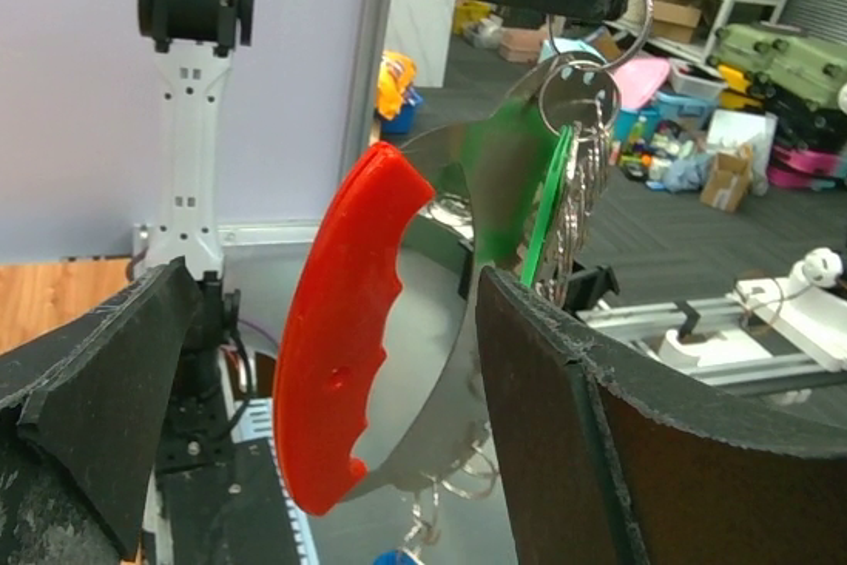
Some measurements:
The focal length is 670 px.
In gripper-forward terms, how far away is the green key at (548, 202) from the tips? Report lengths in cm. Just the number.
2.3
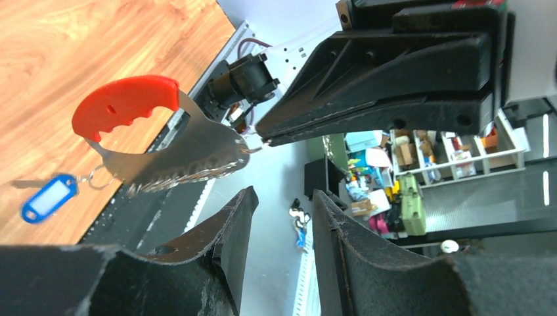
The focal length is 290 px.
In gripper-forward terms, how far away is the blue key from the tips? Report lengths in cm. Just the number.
7.8
